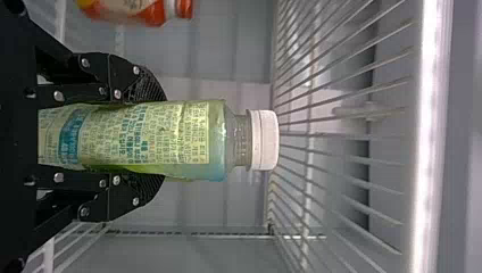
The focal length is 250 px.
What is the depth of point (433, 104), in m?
0.126
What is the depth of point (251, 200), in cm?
48.1
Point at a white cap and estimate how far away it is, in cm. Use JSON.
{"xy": [265, 127], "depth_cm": 16.1}
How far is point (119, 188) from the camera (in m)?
0.132
